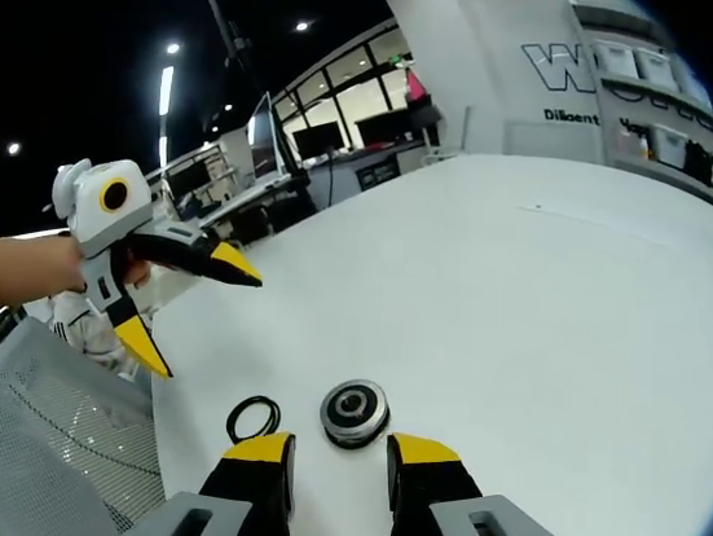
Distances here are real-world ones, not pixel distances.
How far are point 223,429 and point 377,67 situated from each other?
11.585 feet

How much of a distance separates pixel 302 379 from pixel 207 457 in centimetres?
10.1

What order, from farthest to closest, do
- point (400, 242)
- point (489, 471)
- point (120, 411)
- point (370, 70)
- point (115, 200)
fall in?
point (370, 70)
point (400, 242)
point (120, 411)
point (115, 200)
point (489, 471)

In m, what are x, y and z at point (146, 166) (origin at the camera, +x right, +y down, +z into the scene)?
(-3.359, -1.802, 3.301)

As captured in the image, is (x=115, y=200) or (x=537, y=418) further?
(x=115, y=200)

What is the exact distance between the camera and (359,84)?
2.91 m

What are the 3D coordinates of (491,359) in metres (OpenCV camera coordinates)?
(0.096, 0.062, 0.169)

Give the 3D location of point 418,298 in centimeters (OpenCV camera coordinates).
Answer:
(5.9, 2.8, 25.5)

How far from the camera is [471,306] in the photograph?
8.84 inches

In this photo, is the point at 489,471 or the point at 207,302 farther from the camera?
the point at 207,302

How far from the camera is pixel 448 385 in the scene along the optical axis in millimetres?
162

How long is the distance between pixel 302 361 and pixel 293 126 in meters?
4.63

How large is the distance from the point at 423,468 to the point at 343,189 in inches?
75.77

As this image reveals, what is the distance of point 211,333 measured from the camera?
30.2 centimetres

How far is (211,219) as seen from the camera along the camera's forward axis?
0.60m

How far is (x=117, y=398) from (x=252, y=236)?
8.975 feet

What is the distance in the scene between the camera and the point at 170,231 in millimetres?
193

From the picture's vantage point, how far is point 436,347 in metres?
0.20

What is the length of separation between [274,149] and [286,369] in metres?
0.56

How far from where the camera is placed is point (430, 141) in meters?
2.06

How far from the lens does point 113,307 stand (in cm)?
12.9

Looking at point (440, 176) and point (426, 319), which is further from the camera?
point (440, 176)

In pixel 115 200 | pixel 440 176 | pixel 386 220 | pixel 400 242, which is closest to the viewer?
pixel 115 200
